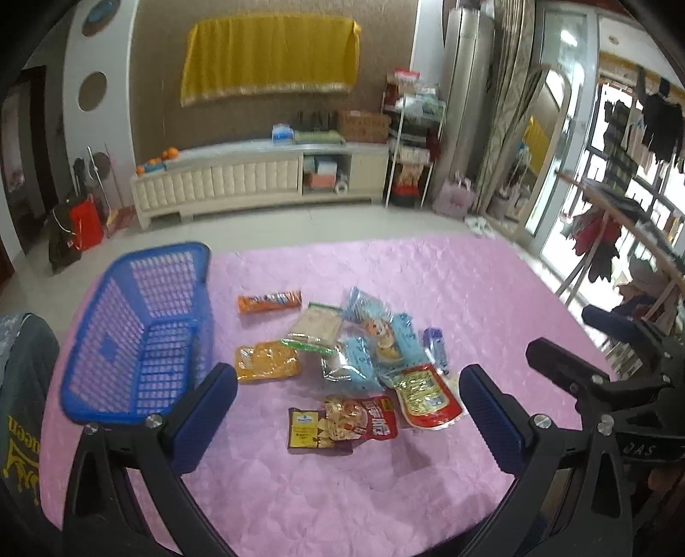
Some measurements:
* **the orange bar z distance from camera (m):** 0.407
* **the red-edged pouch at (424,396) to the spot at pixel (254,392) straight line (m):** 0.224
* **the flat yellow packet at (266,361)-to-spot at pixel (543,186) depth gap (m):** 1.042
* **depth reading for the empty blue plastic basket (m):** 0.325
